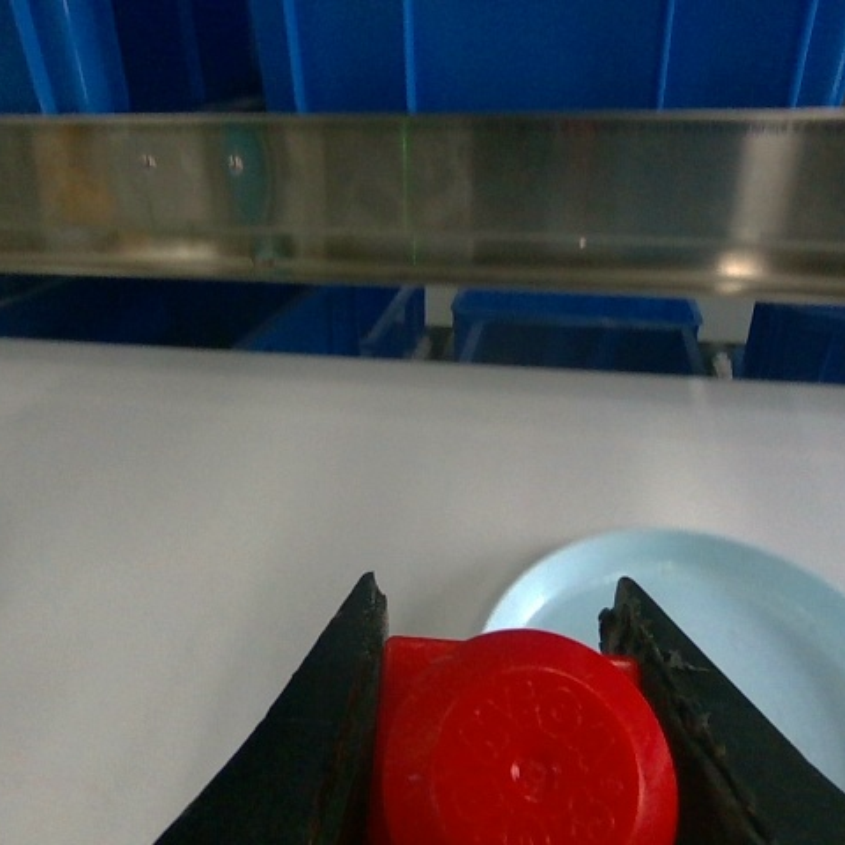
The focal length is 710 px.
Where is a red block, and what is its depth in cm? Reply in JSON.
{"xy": [523, 749], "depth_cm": 6.6}
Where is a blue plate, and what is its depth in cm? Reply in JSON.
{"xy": [805, 689], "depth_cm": 29.4}
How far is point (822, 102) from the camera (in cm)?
35.6
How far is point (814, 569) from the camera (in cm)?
34.8
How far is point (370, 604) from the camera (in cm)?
8.5
